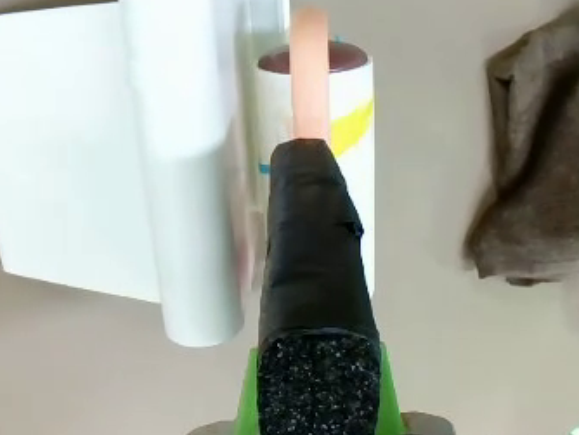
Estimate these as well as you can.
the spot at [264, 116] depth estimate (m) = 0.186
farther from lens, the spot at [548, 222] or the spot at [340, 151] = spot at [548, 222]
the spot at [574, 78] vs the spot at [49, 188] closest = spot at [49, 188]
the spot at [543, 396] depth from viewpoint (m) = 0.500
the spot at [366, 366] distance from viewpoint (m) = 0.094
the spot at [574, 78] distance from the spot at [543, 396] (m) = 0.280
